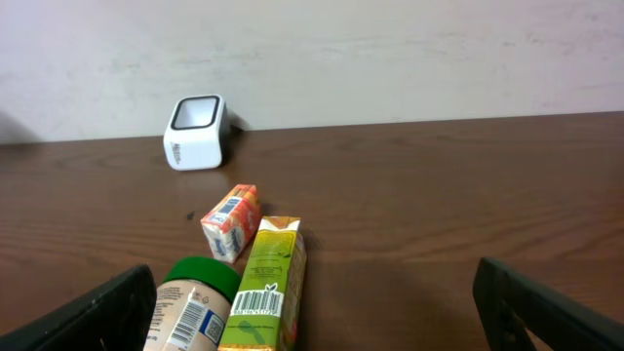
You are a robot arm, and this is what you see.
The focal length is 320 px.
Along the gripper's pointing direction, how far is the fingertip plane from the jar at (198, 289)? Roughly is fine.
Approximately 10 cm

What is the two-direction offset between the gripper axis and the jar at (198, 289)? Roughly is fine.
8 cm to the left, 10 cm down

